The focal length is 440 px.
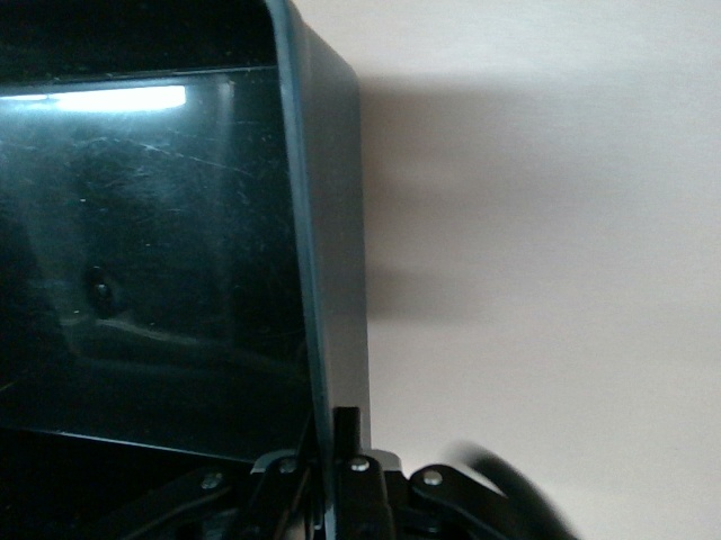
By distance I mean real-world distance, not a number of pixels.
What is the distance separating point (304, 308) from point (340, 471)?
4.5 centimetres

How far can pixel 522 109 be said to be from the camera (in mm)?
206

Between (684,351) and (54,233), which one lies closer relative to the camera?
(684,351)

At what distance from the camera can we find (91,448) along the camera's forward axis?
277mm

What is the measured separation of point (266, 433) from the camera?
0.265 meters

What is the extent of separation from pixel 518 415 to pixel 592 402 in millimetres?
43

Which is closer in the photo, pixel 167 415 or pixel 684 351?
pixel 684 351

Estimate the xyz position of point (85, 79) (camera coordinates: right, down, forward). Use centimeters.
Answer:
(-13.6, -9.4, 21.1)

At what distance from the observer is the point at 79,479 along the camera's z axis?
0.251 meters

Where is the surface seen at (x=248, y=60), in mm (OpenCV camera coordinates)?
(-50, -92, 188)

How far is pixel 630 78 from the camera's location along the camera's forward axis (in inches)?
7.59

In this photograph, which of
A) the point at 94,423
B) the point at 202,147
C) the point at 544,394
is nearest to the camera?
the point at 202,147

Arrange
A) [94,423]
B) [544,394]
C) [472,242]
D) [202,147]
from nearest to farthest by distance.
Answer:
[202,147]
[472,242]
[544,394]
[94,423]

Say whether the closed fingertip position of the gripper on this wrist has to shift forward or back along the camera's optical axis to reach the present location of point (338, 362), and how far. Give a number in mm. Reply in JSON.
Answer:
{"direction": "back", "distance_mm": 26}

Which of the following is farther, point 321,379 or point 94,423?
point 94,423

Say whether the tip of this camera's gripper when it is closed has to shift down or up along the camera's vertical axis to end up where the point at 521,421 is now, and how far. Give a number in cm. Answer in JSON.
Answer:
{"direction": "down", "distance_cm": 3.4}

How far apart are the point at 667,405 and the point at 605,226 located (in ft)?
0.383

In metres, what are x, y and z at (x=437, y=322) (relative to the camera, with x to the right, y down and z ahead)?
(0.044, 0.030, 0.258)

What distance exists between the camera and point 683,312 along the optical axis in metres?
0.226

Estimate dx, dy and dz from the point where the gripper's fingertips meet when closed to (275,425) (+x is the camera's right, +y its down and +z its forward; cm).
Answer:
(-4.2, 3.3, 9.9)

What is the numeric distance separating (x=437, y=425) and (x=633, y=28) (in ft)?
0.785

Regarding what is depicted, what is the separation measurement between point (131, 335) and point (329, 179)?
207 millimetres

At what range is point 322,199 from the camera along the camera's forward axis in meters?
0.118

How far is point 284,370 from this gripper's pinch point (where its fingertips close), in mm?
94

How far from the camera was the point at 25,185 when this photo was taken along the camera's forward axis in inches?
9.60

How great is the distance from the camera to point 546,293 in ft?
0.779

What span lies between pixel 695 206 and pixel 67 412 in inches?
15.34
